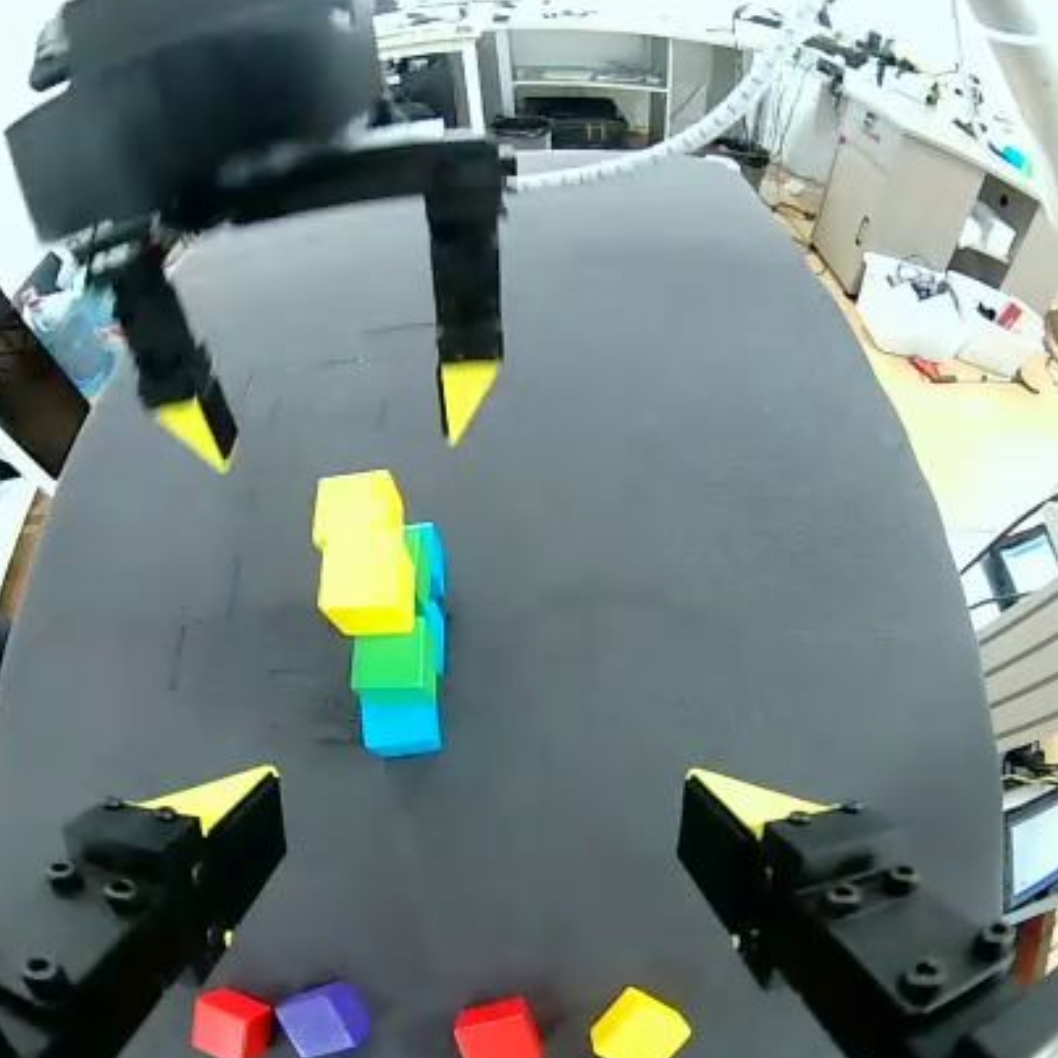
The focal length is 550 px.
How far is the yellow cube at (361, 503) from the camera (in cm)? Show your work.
Physical size ≈ 3.6 cm
Endpoints: (314, 516), (398, 493)
Size in the image = √((398 − 314)² + (516 − 493)²) = 87 px
Distance from the camera = focal length × physical size / size in the image = 550 × 3.6 / 87 = 22.8 cm
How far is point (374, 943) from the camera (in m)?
0.217
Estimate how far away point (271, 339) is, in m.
0.410
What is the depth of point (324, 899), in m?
0.229
